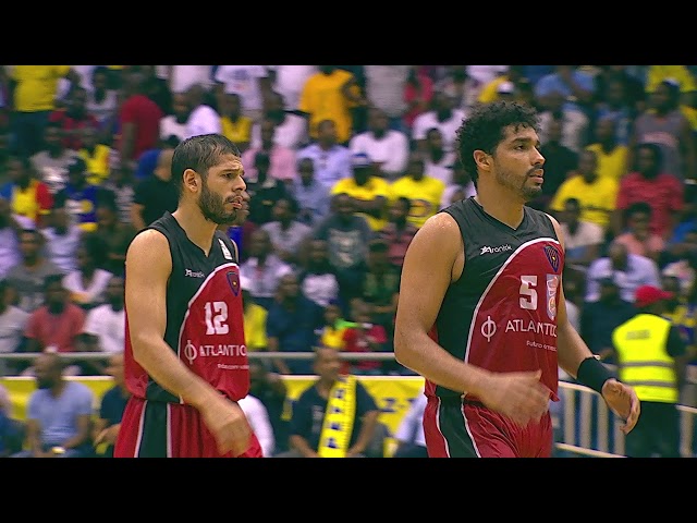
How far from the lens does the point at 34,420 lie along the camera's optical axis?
20031 mm

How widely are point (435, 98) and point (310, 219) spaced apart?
2.30 metres

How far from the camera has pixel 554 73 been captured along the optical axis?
82.6 ft

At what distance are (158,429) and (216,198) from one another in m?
1.14

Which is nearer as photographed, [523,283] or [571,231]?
[523,283]

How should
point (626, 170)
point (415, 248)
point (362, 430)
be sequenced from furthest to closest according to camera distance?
point (626, 170)
point (362, 430)
point (415, 248)

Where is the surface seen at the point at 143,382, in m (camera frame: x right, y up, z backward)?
(-0.95, -0.56, -12.43)

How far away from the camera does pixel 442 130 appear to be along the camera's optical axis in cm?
2458

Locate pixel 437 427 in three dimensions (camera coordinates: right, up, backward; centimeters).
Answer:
(39, -73, -1184)

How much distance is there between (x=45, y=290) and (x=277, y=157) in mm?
3096

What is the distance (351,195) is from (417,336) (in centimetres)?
1202

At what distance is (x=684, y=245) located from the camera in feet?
74.2

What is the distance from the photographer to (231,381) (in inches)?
490

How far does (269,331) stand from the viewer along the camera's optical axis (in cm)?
2167

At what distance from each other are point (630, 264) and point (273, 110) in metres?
4.59

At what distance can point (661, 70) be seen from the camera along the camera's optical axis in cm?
2447

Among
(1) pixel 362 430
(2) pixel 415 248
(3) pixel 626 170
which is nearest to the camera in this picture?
(2) pixel 415 248

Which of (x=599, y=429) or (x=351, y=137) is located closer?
(x=599, y=429)

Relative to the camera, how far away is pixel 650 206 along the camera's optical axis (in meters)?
23.2

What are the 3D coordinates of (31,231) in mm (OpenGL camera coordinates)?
(-2769, 261, -23469)

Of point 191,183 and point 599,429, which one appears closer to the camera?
point 191,183

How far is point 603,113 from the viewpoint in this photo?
2456 cm

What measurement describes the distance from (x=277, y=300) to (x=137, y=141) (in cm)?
340
